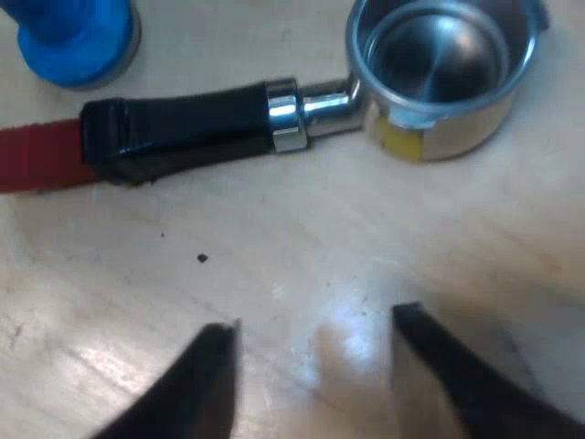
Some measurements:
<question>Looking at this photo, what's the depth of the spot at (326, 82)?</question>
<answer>20.0 centimeters</answer>
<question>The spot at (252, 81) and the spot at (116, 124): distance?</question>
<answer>5.4 centimeters</answer>
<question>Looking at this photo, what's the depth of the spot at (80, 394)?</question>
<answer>21.2 centimeters</answer>
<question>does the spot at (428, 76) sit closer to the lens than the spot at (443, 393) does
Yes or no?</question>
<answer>No</answer>
